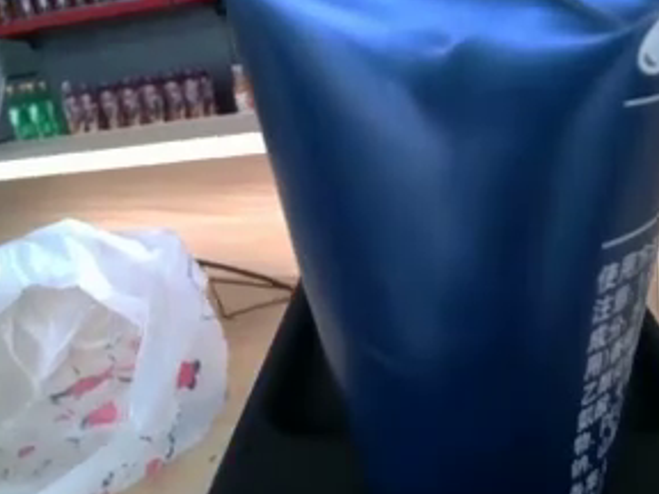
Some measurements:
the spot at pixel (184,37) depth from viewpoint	226 centimeters
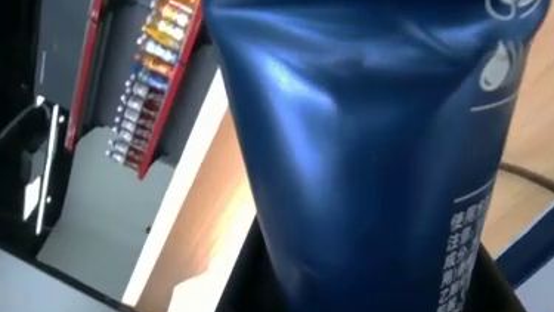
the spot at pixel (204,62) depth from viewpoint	206 centimeters
